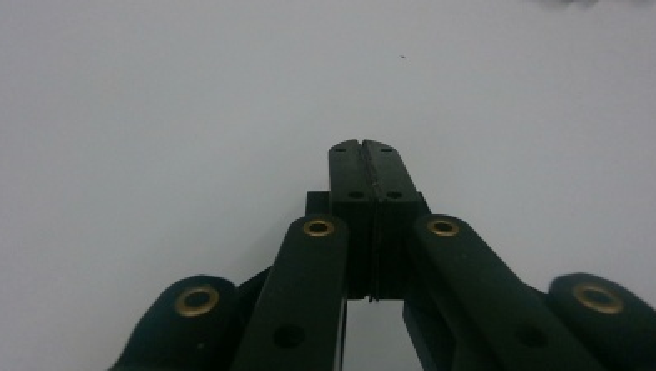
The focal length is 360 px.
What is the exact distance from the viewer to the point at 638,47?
191 millimetres

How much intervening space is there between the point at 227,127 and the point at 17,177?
0.285 feet

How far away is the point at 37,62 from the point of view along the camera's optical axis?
0.631ft

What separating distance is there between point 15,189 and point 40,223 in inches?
0.89

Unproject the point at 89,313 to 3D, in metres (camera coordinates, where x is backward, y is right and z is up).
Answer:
(-0.121, -0.079, -0.042)

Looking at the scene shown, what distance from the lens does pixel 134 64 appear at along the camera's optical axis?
0.190 meters

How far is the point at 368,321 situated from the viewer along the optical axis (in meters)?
0.118

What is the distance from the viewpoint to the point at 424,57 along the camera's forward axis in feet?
0.623

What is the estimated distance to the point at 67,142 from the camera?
0.531 feet

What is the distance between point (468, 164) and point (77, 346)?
0.155m

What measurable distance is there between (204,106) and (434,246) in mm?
140

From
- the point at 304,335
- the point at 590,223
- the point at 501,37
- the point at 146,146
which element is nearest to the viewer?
the point at 304,335

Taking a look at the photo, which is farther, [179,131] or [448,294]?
[179,131]

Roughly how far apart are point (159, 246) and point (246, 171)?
0.044 m

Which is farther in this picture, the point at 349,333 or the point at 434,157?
the point at 434,157

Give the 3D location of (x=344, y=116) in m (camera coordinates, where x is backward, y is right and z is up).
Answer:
(-0.168, 0.008, 0.032)

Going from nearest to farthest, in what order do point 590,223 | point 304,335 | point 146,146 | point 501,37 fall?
point 304,335
point 590,223
point 146,146
point 501,37

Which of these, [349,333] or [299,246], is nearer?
[299,246]

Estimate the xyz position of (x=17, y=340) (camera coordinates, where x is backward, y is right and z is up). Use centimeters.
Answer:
(-11.7, -9.8, -4.9)

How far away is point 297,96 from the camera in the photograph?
176 mm

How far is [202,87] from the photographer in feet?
0.591

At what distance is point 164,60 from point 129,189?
0.080m

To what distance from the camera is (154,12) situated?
0.215 meters
